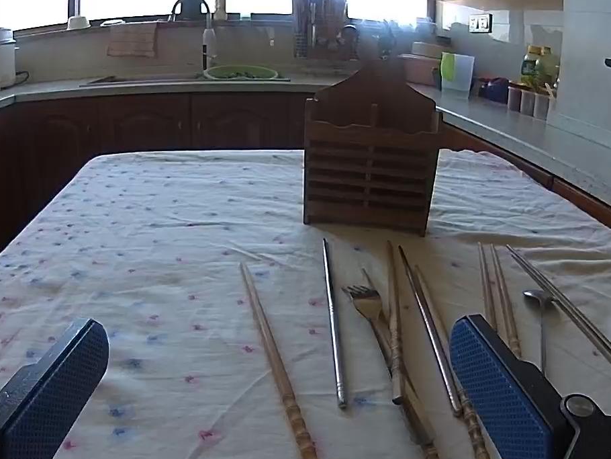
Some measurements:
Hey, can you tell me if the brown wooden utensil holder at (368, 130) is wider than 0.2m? No
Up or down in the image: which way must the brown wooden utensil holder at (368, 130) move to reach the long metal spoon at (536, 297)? Down
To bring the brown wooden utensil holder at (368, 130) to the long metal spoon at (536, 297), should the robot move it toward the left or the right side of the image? Right
